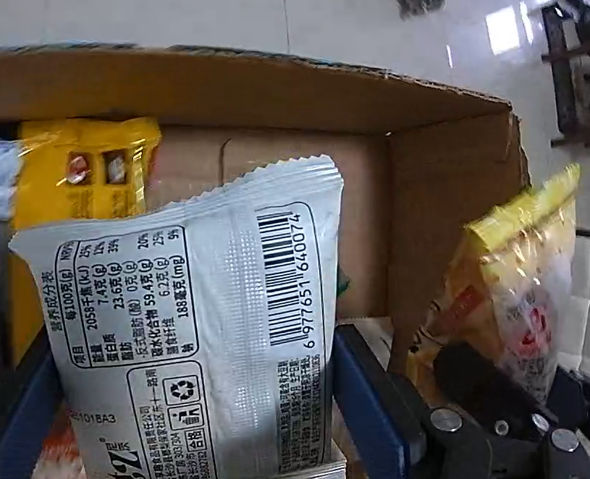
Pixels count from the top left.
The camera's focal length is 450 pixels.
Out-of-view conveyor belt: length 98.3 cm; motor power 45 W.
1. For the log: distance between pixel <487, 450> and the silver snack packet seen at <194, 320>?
Approximately 7.0cm.
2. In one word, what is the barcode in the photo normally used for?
Scanning
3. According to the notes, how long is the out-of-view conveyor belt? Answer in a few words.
98.3 cm long
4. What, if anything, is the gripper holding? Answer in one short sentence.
The gripper is holding a white packet with dark printing on it.
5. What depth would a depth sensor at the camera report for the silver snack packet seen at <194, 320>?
Somewhere near 9.9cm.
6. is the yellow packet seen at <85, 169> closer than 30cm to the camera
yes
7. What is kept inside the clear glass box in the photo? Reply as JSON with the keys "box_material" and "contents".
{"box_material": "cardboard, not clear glass", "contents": "packets"}
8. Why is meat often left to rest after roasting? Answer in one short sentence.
Resting helps the meat keep its juices when it is cut.
